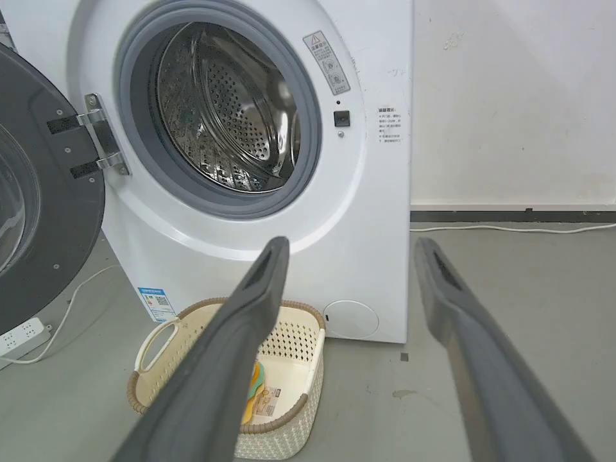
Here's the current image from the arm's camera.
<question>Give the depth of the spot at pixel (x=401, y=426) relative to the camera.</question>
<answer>approximately 527 mm</answer>
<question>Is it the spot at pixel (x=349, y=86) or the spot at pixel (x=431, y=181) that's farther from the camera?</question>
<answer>the spot at pixel (x=431, y=181)</answer>
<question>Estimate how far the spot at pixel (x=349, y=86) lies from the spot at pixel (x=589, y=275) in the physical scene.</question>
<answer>approximately 790 mm</answer>
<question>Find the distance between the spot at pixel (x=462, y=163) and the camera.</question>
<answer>approximately 915 mm</answer>
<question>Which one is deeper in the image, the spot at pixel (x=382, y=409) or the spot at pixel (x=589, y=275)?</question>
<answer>the spot at pixel (x=589, y=275)</answer>
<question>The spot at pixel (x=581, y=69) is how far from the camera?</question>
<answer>approximately 709 mm</answer>
